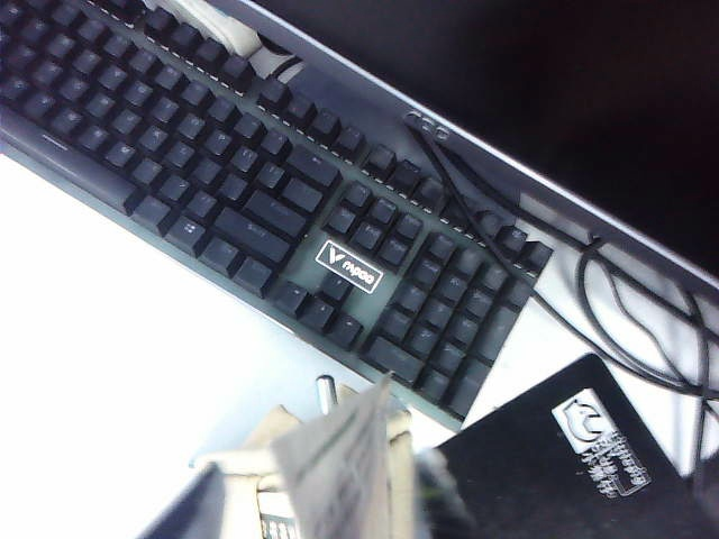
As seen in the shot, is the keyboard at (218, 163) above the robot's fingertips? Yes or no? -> yes
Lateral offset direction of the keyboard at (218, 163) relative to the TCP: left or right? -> left
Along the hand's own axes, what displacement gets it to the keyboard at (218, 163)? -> left 90 mm / down 31 mm / forward 247 mm
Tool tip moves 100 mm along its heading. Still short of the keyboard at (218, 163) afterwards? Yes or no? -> yes
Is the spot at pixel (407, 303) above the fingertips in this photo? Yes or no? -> yes
